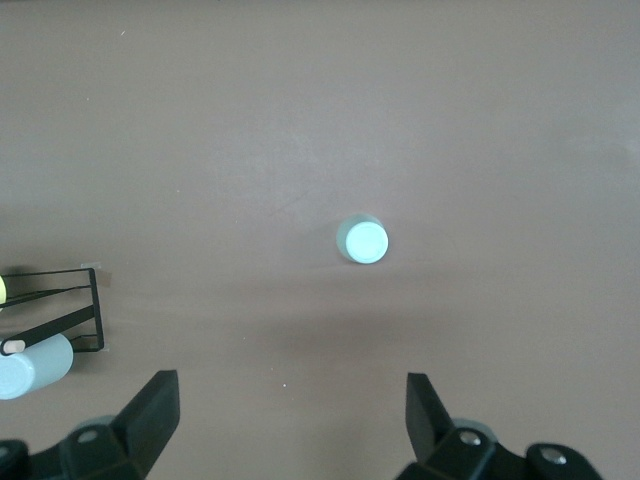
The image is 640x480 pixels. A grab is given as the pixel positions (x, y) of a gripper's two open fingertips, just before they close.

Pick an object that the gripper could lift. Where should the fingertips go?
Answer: [[347, 263], [382, 219]]

